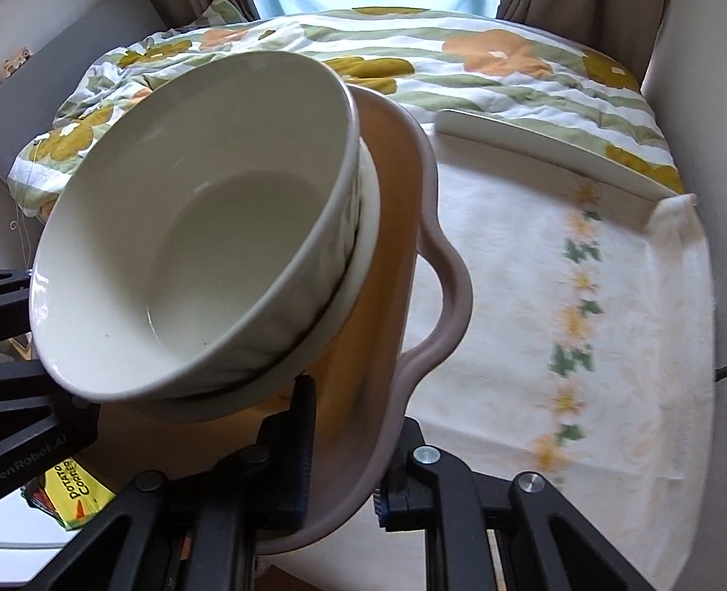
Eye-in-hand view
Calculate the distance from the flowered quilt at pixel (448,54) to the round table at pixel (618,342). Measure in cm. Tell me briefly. Looks like 83 cm.
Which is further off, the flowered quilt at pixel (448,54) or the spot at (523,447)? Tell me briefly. the flowered quilt at pixel (448,54)
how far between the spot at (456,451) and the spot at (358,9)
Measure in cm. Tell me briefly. It comes to 127 cm.
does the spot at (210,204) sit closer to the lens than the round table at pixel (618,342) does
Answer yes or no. Yes.
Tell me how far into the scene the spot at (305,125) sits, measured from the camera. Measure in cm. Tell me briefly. 11 cm or so.
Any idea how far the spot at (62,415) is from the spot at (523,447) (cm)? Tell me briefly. Close to 24 cm.
